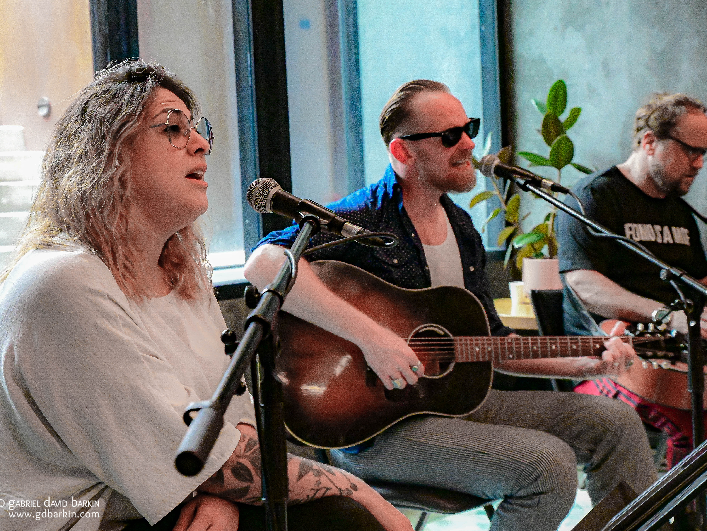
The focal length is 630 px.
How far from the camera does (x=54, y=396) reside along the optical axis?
104cm

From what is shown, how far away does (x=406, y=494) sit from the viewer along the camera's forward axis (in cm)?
165

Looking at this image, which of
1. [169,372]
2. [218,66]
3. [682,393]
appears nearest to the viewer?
[169,372]

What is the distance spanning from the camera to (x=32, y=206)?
4.53 feet

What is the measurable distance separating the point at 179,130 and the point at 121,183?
17 centimetres

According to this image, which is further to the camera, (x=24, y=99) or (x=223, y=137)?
(x=223, y=137)

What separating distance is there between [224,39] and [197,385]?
1.91m

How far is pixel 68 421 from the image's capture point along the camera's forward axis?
3.40 ft

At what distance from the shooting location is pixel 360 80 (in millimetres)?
3510

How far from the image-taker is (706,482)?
0.77 meters

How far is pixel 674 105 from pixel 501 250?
153cm

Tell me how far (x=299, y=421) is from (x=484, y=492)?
0.52 metres

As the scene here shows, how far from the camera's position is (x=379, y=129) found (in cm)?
304

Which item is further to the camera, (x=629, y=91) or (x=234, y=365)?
(x=629, y=91)

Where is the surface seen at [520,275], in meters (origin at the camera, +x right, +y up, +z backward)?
(1.07, -0.06, -4.04)

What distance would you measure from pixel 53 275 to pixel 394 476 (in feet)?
3.34

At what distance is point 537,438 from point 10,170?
1911 mm

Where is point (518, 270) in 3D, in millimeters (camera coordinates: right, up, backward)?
(1057, -32, -4033)

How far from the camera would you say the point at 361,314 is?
5.81 ft

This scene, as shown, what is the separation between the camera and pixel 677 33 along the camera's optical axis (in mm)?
3340

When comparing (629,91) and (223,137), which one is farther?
(629,91)

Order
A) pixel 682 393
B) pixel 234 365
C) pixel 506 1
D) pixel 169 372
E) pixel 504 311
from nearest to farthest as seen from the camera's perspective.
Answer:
pixel 234 365 < pixel 169 372 < pixel 682 393 < pixel 504 311 < pixel 506 1

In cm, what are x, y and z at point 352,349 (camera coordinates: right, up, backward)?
(0, -23, -178)
